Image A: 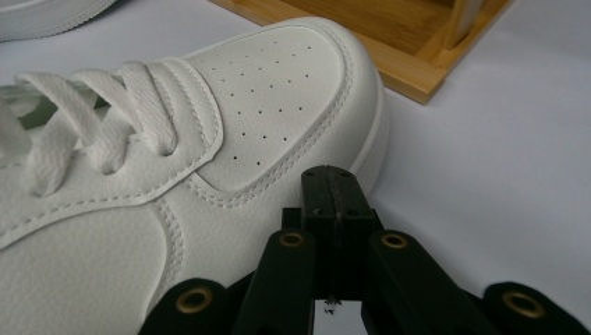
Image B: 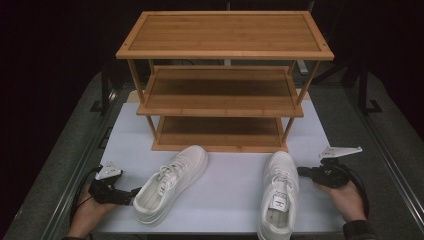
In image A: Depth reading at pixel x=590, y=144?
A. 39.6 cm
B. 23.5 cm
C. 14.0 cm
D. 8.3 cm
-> C
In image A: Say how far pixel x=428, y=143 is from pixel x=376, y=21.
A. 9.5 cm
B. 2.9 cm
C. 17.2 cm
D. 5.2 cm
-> A
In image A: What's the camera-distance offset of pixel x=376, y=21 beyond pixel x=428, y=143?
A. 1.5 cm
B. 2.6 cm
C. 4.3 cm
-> C
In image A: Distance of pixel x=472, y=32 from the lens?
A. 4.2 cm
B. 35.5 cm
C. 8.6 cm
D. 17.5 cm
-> D
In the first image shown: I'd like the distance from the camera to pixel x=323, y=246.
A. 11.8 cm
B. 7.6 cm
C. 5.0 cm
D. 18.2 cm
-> B
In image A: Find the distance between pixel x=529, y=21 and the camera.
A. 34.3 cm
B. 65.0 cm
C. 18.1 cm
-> C
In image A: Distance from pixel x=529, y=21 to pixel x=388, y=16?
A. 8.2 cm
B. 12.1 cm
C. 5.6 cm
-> A
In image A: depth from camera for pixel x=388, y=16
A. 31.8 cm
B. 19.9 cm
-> B
